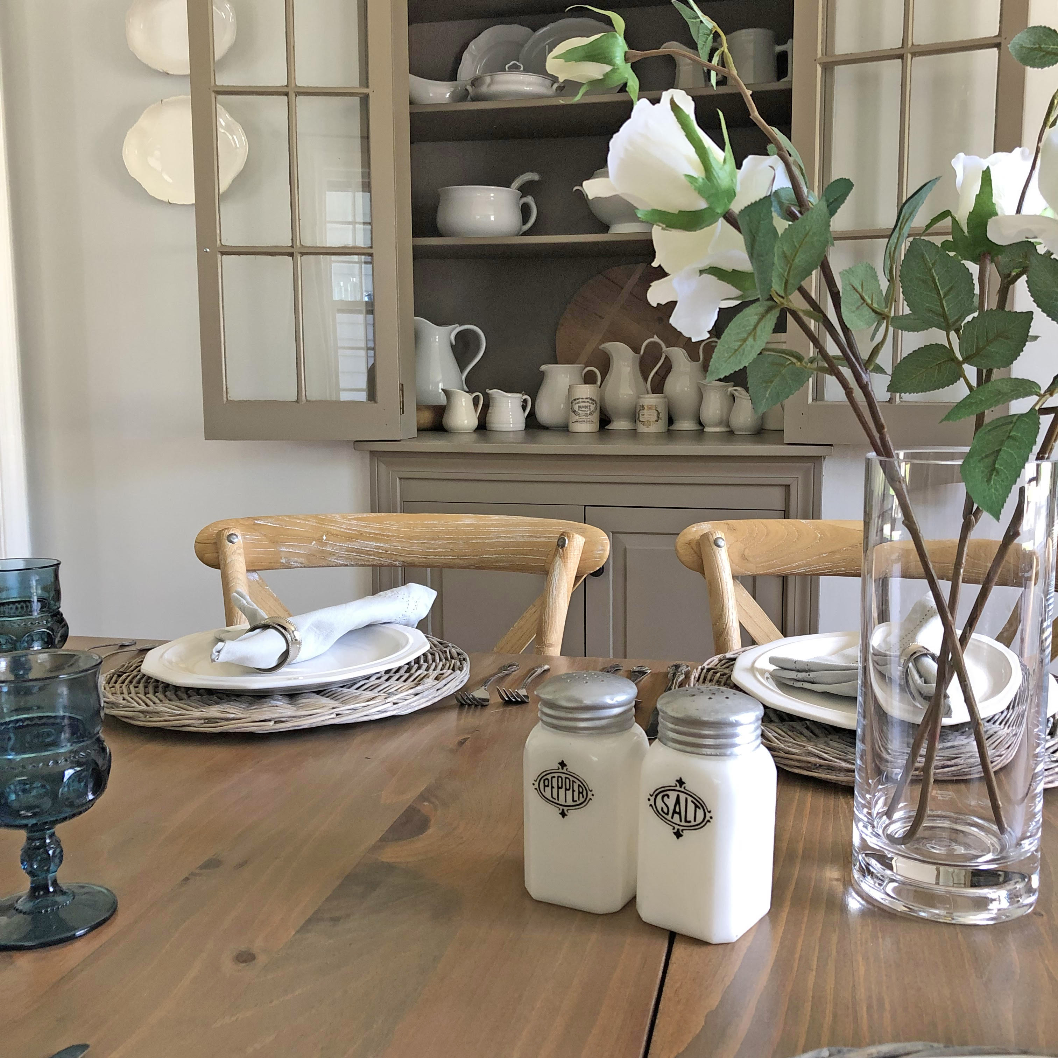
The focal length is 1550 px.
- Determine the length of the wicker charger plate at <287, 709>. Answer in centimetres. Number only.
= 29
- Can you estimate how long the milk glass salt shaker at <706, 816> is in centimetres? Number only.
= 15
- How wide does the milk glass salt shaker at <706, 816> measure in centimetres? Number only.
= 8
- Next: the milk glass salt shaker at <706, 816> or the white cloth napkin at <318, 624>, which is closer to the camera?
= milk glass salt shaker
